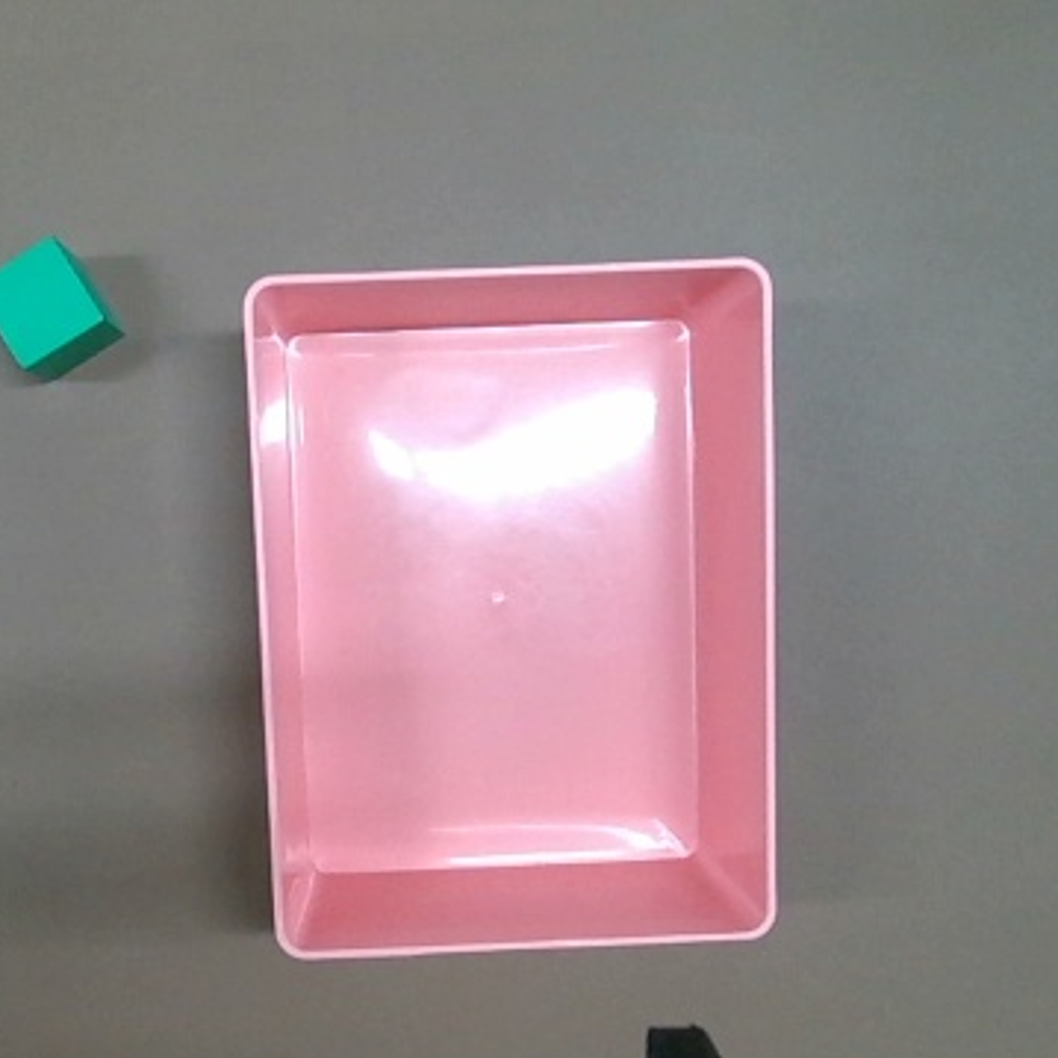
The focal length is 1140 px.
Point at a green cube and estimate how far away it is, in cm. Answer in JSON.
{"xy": [42, 305], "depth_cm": 56.4}
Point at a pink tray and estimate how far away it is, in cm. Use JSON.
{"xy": [514, 464], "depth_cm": 62.0}
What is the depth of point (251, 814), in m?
0.64
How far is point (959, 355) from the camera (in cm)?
61.5
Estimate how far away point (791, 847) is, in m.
0.65
